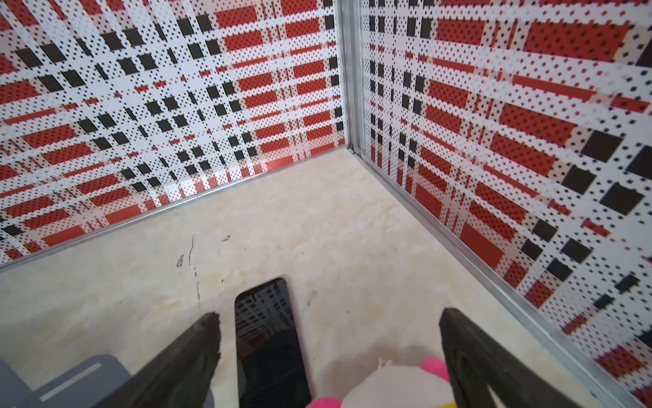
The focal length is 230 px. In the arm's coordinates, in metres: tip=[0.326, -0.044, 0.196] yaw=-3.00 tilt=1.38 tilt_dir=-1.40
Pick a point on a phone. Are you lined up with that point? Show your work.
Phone: at (272, 380)
Where the gripper would land if lowered vertically: below the image
Offset right in the image ≈ -0.087 m
Offset up in the image ≈ 0.039 m
Image right, in the arm's axes = (cos(yaw), sin(yaw)) = (cos(-3.00), sin(-3.00)) = (-0.990, -0.141)
Image up, in the arm's axes = (-sin(yaw), cos(yaw)) = (0.141, -0.990)
Move = offset right × image right + offset up × image up = -0.087 × (-0.990, -0.141) + 0.039 × (0.141, -0.990) = (0.092, -0.026) m
Goal = tip + move = (0.326, -0.044) + (0.092, -0.026) = (0.418, -0.070) m
Distance to move = √(0.092² + (-0.026)²) = 0.096 m
Lined up (within 0.02 m)? 0.096 ≥ 0.02, so no
